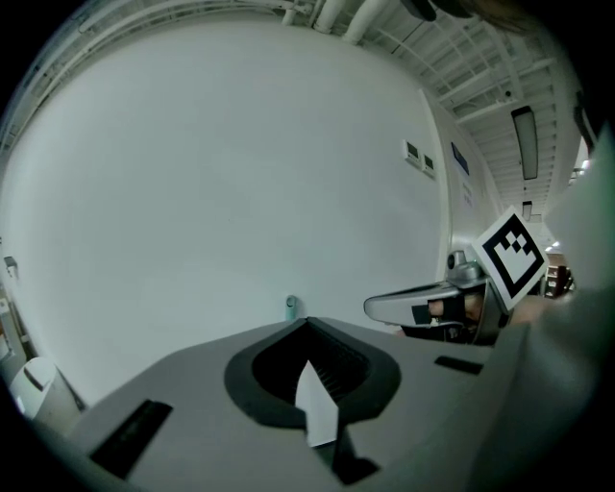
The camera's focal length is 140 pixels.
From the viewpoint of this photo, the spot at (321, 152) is 31.6 cm away.
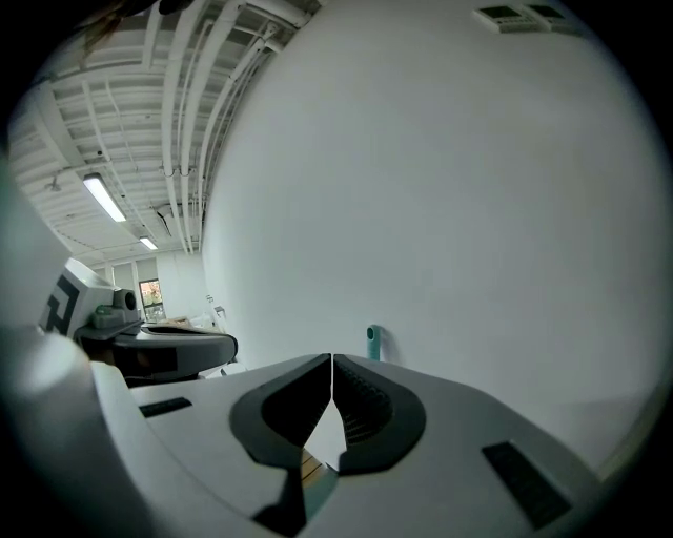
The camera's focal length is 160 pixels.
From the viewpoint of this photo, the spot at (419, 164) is 18.4 cm away.
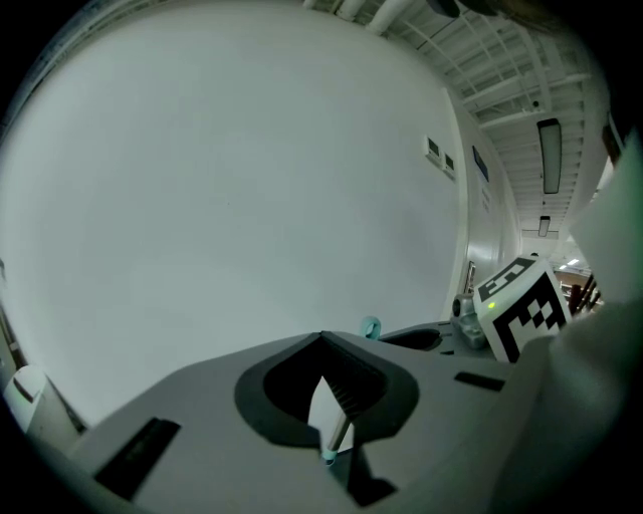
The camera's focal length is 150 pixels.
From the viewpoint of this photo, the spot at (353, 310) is 33.0 cm away.
